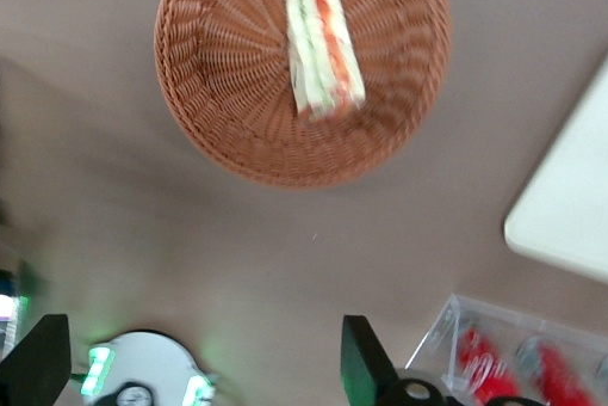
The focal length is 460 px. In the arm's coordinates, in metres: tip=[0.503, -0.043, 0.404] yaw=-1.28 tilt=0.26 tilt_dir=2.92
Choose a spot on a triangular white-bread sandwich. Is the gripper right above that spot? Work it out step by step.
Triangular white-bread sandwich: at (327, 80)
Where the gripper would land: (276, 87)
Offset right in the image ≈ 0.050 m
Offset up in the image ≈ 0.031 m
Image right, in the arm's axes = (cos(yaw), sin(yaw)) = (cos(-1.28), sin(-1.28)) = (0.287, -0.958)
Image up, in the arm's axes = (-sin(yaw), cos(yaw)) = (0.958, 0.287)
Move = offset right × image right + offset up × image up = 0.050 × (0.287, -0.958) + 0.031 × (0.958, 0.287) = (0.044, -0.039) m
Target = tip + move = (0.503, -0.043) + (0.044, -0.039) = (0.547, -0.082) m
Distance to move = √(0.044² + (-0.039)²) = 0.059 m
Lined up (within 0.02 m)? 0.059 ≥ 0.02, so no
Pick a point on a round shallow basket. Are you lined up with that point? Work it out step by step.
Round shallow basket: at (221, 23)
Where the gripper would land: (276, 87)
Offset right in the image ≈ -0.062 m
Offset up in the image ≈ 0.069 m
Image right, in the arm's axes = (cos(yaw), sin(yaw)) = (cos(-1.28), sin(-1.28)) = (0.287, -0.958)
Image up, in the arm's axes = (-sin(yaw), cos(yaw)) = (0.958, 0.287)
Move = offset right × image right + offset up × image up = -0.062 × (0.287, -0.958) + 0.069 × (0.958, 0.287) = (0.048, 0.079) m
Target = tip + move = (0.503, -0.043) + (0.048, 0.079) = (0.551, 0.036) m
Distance to move = √(0.048² + 0.079²) = 0.092 m
Lined up (within 0.02 m)? 0.092 ≥ 0.02, so no
